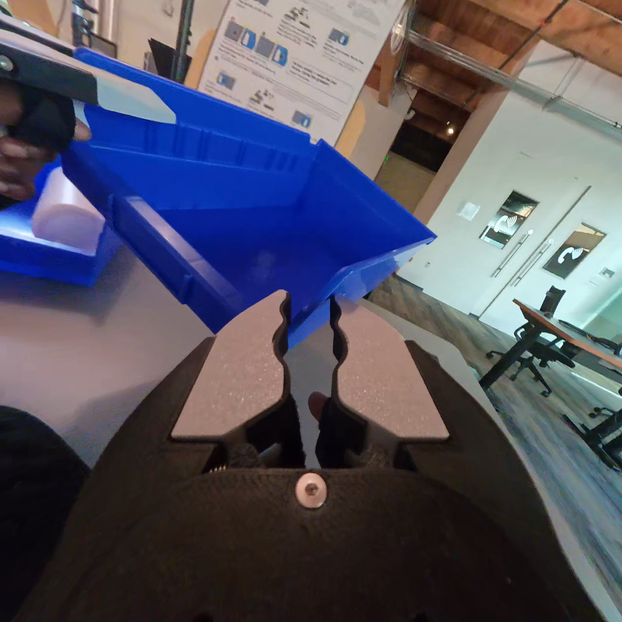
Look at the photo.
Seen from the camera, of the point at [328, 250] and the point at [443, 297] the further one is the point at [443, 297].
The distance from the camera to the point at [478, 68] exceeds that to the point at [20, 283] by 3.04 metres.
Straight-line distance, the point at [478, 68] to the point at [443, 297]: 3.16 metres.
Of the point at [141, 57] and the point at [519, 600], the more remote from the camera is the point at [141, 57].
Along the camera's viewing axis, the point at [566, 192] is 3.74 metres out.
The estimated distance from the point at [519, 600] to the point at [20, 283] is 0.41 metres.
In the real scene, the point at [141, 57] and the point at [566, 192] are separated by 6.82 metres, point to point.
